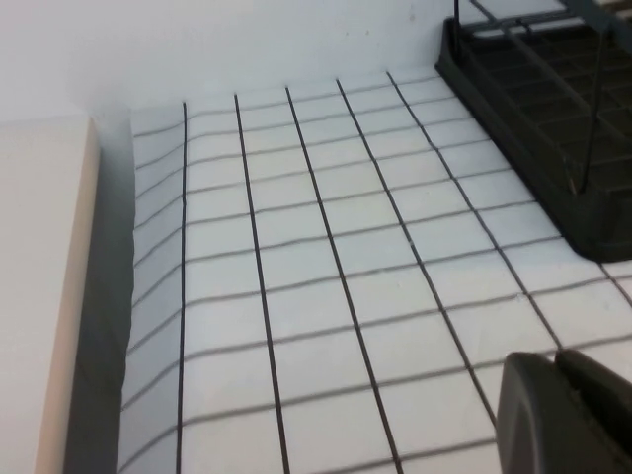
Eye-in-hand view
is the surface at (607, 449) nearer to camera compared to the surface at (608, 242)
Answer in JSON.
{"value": true}
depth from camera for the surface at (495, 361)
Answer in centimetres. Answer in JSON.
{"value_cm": 30.3}
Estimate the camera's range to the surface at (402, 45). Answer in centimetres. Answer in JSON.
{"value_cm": 51.9}
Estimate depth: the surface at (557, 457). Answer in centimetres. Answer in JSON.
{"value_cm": 7.8}
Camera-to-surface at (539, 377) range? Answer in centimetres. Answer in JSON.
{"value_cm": 10.0}
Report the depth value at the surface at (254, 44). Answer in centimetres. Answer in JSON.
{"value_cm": 48.6}
